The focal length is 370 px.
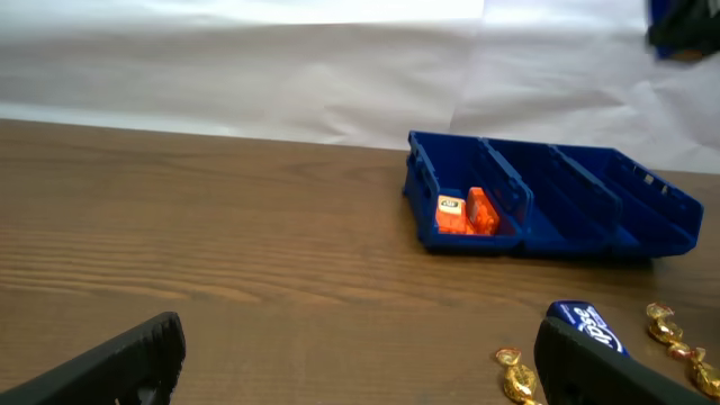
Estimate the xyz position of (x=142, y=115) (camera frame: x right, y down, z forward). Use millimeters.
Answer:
(-327, -138, 566)

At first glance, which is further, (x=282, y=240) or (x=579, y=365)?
(x=282, y=240)

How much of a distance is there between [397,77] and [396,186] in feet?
0.56

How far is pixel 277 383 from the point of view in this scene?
254 millimetres

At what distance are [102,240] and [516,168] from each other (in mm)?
500

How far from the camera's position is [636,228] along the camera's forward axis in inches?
17.49

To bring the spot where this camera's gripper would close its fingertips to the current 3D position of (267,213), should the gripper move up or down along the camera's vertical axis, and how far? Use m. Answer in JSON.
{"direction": "up", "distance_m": 0.025}

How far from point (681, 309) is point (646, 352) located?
9.3cm

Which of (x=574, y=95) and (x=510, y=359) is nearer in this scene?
(x=510, y=359)

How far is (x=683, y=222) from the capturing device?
0.40m

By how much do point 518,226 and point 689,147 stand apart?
0.52 m

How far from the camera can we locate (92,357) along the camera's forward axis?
7.3 cm

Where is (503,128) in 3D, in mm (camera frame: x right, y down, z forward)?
(251, -124, 602)

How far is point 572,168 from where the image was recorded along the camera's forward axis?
43.8cm

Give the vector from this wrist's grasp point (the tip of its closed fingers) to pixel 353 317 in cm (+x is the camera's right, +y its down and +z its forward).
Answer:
(0.1, 6.1, 21.3)

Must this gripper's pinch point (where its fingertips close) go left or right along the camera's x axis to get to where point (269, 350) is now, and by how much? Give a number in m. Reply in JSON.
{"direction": "left", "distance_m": 0.063}

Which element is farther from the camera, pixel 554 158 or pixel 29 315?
pixel 554 158

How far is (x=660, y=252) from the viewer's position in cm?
40.0

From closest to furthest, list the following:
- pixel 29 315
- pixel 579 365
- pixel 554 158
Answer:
1. pixel 579 365
2. pixel 29 315
3. pixel 554 158

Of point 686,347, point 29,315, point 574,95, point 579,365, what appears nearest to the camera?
point 579,365

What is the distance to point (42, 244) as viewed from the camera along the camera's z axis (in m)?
0.34

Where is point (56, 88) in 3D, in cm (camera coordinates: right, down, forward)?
(-44.0, -17.2, 53.9)

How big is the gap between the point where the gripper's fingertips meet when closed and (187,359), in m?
0.22

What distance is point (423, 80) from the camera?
1.809 ft

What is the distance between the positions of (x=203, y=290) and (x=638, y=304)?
0.42 metres

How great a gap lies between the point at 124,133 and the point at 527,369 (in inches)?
23.90

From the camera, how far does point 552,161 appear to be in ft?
1.55
